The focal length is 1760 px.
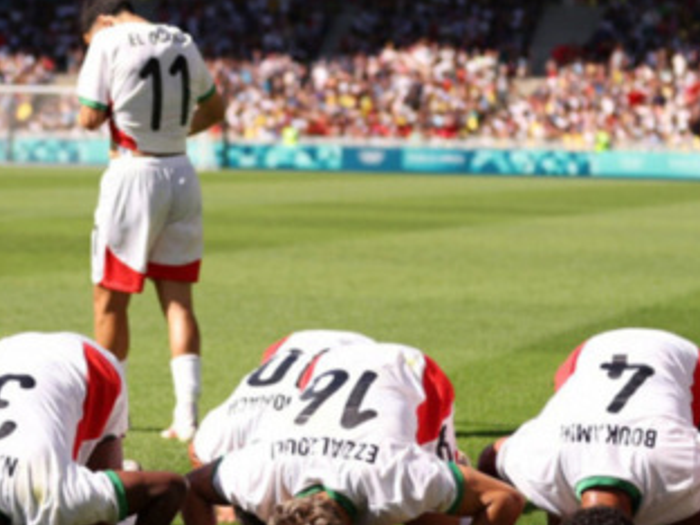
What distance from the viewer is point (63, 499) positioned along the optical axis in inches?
225

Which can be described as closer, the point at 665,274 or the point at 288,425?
the point at 288,425

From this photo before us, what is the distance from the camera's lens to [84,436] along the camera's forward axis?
20.4 ft

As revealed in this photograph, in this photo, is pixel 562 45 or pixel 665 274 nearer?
pixel 665 274

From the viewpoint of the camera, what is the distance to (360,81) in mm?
51912

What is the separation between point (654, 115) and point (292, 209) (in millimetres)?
21797

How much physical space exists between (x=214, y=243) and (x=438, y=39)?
3287cm

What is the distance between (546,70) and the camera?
52.2m

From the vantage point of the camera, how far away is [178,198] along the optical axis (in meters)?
8.98

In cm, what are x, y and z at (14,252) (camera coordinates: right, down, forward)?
(-378, -11, 1972)

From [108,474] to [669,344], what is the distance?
7.24 feet

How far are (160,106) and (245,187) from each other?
2784 cm

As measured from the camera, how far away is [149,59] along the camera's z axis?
8763 millimetres

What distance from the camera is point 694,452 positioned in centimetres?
616

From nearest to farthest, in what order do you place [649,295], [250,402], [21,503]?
[21,503], [250,402], [649,295]

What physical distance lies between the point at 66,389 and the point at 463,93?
45.2 meters

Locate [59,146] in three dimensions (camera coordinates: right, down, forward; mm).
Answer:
(-7948, -3161, 47837)

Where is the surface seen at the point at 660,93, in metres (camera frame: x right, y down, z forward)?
(8.68, -4.74, 49.30)

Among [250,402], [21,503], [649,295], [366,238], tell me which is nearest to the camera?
[21,503]

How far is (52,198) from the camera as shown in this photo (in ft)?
102

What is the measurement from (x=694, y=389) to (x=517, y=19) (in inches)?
1926

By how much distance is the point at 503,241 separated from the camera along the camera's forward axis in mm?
22716

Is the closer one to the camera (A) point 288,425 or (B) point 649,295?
(A) point 288,425
